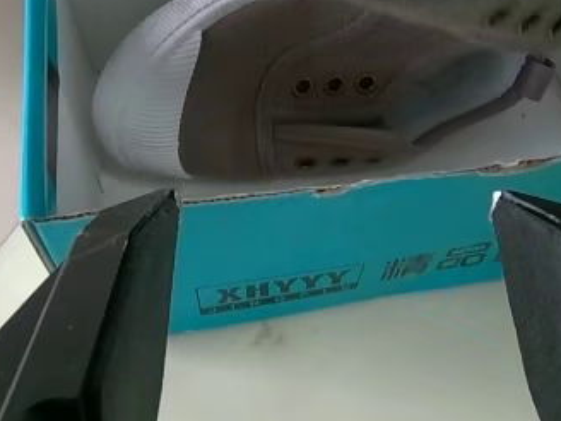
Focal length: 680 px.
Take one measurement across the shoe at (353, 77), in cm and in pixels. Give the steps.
Real span ≈ 14.4 cm
Edge pixels: (100, 77), (548, 77)
Span in the image = 548 − 100 = 448 px
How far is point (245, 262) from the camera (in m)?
0.181
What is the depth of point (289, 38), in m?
0.192
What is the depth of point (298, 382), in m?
0.213
